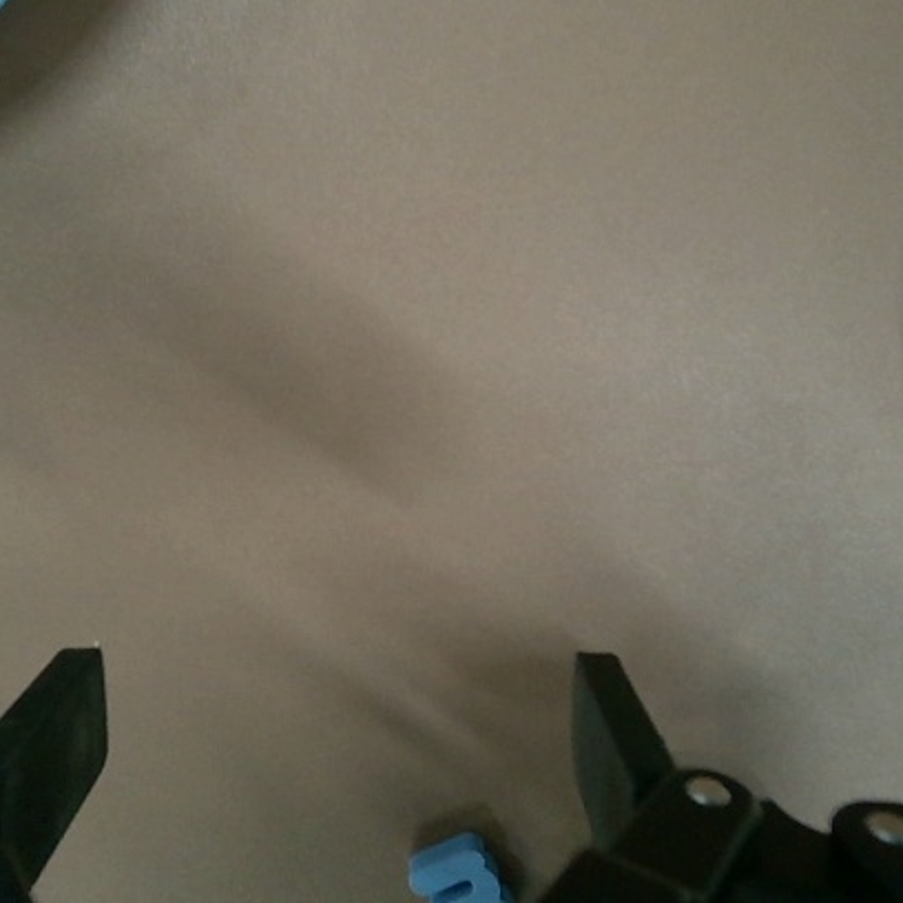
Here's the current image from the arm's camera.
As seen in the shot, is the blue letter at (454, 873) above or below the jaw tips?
below

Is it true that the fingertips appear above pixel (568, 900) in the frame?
yes

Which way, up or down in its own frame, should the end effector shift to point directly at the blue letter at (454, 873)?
down

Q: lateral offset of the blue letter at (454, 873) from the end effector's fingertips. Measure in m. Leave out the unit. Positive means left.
-0.028

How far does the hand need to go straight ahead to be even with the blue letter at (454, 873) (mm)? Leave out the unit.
77

